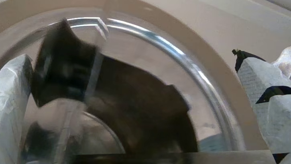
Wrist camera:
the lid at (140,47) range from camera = 25.0 centimetres.
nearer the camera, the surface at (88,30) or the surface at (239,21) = The surface at (88,30).
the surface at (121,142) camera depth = 21.2 centimetres.
